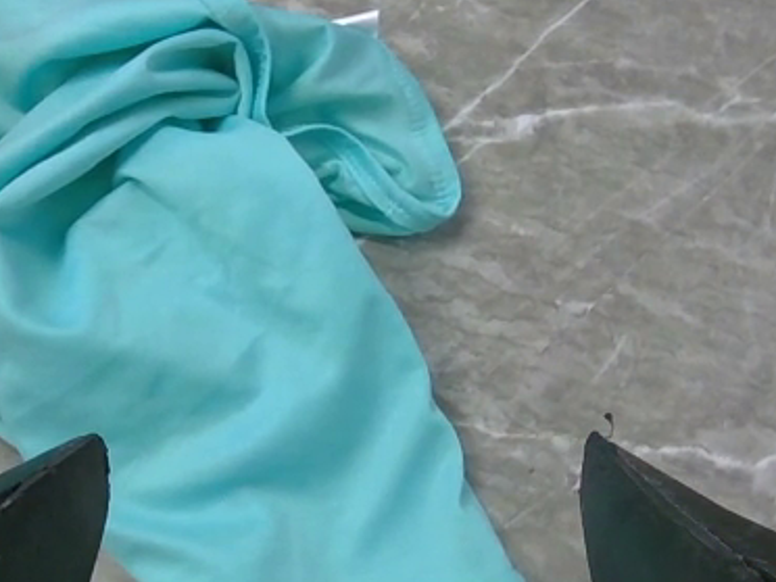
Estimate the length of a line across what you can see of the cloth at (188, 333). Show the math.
Real size ~ 23.2 cm
Edge pixels: (13, 442), (455, 169)
Size in pixels = sqrt((455 - 13)**2 + (442 - 169)**2) = 520 px
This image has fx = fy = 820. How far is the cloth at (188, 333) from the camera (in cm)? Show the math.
Distance = focal length * real size / size in pixels = 820 * 23.2 / 520 = 36.6 cm
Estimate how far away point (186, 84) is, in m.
0.35
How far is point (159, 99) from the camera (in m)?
0.35
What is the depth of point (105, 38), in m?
0.35
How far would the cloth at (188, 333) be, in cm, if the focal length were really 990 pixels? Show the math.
Distance = focal length * real size / size in pixels = 990 * 23.2 / 520 = 44.2 cm
